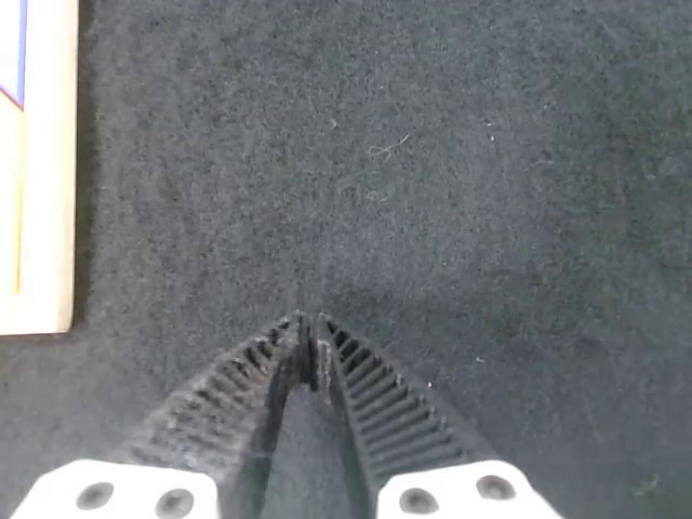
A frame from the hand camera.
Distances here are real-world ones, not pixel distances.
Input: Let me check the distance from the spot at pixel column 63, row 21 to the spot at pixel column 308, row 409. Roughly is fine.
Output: Around 13 centimetres.
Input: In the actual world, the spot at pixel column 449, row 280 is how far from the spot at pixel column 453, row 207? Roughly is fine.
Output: Around 2 centimetres.
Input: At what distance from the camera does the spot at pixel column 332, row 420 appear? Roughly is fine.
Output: Around 13 centimetres.
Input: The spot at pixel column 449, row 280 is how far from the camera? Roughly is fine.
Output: Around 14 centimetres.
